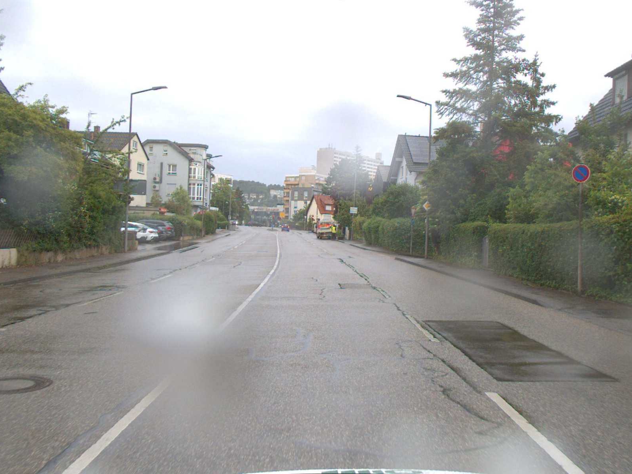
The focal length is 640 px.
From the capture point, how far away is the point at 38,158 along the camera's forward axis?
2142 cm

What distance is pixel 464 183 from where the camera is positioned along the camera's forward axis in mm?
30382

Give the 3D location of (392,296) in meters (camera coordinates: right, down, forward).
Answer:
(1.87, 1.39, 15.48)

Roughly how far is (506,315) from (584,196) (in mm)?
6556

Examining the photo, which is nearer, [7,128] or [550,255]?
[550,255]

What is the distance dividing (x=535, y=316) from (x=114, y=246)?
25.8 metres

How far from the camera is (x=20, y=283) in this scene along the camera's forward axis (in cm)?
1764

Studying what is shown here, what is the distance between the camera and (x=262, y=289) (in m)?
16.9

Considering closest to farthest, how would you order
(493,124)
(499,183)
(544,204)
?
(544,204) → (499,183) → (493,124)

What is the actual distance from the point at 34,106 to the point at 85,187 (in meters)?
5.43

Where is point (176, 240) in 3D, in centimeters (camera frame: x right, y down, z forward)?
(-1245, 30, 5746)

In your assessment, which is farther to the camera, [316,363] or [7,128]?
[7,128]

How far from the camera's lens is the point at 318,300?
559 inches

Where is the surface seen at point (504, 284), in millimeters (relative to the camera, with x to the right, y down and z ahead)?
(5229, 1271, 17509)

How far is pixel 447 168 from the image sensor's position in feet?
98.6

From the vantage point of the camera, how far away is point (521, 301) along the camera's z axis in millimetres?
14424

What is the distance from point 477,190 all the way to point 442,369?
974 inches

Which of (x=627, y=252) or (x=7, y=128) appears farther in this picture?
(x=7, y=128)

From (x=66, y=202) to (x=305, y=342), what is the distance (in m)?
19.1

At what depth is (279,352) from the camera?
27.1ft

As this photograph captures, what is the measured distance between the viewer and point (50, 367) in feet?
24.1

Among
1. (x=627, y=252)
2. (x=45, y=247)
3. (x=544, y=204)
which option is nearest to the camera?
(x=627, y=252)

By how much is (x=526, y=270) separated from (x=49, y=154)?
16.8 metres
